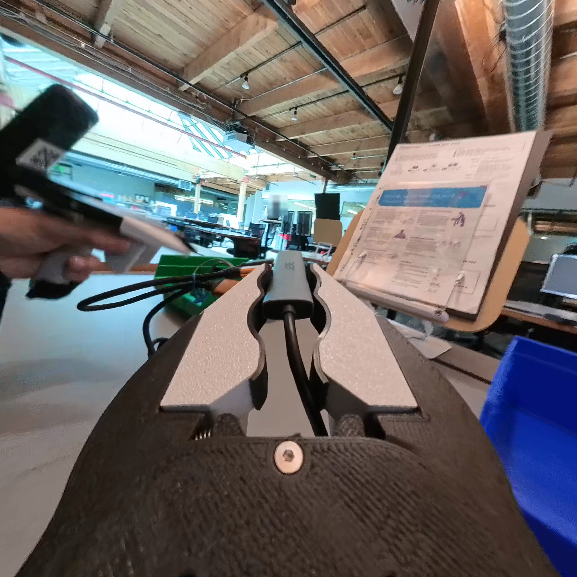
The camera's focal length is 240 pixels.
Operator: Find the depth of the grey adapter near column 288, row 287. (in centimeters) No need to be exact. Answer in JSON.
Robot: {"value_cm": 11}
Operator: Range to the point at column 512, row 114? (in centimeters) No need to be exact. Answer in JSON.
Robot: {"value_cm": 321}
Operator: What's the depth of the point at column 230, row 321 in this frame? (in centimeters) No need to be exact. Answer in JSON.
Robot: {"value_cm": 9}
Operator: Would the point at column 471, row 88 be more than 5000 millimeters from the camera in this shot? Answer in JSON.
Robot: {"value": false}
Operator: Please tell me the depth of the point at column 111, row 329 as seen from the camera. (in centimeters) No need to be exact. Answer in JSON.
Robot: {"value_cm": 38}
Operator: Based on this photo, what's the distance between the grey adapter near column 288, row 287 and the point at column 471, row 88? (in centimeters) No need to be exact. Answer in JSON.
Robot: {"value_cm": 409}
